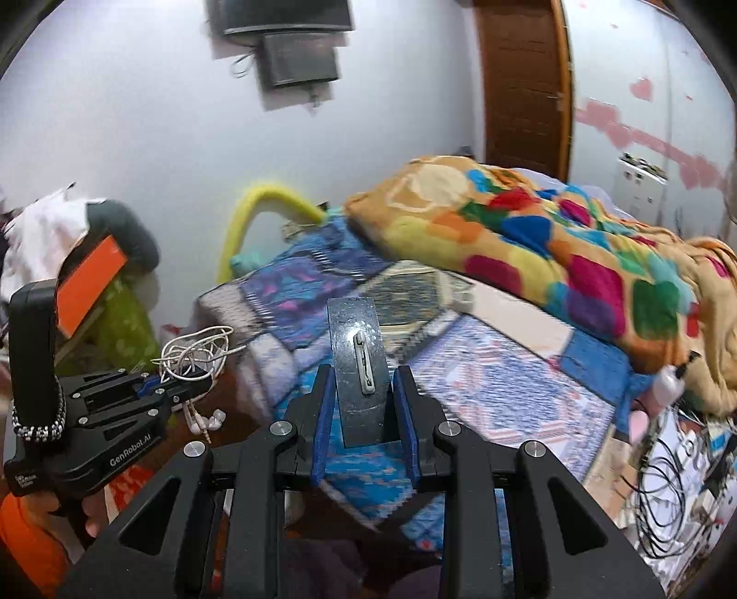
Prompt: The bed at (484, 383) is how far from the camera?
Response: Roughly 37.6 cm.

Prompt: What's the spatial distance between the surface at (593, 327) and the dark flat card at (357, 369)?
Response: Roughly 52.7 cm.

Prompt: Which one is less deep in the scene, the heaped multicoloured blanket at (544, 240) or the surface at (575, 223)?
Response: The heaped multicoloured blanket at (544, 240).

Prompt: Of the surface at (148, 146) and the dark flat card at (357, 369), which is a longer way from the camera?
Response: The surface at (148, 146).

